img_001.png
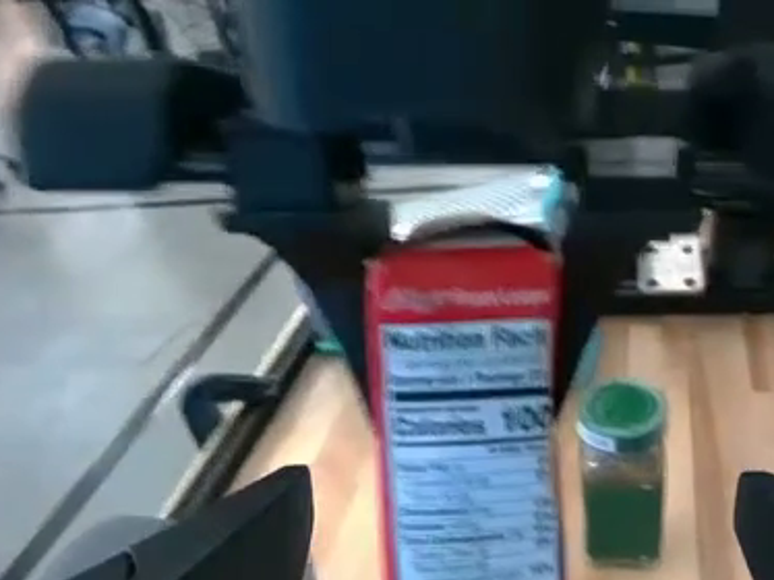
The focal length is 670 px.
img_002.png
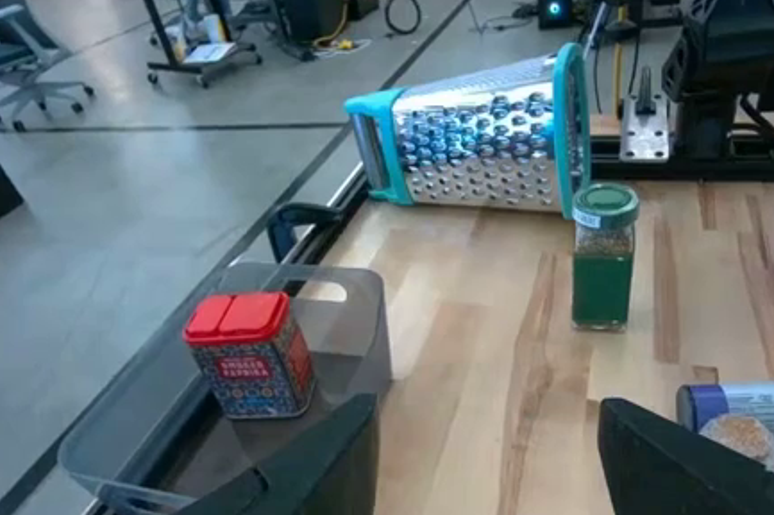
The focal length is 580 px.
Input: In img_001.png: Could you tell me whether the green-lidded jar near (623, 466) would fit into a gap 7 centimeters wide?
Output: yes
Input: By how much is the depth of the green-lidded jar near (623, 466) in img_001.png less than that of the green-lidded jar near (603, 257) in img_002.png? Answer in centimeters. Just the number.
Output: 7.9
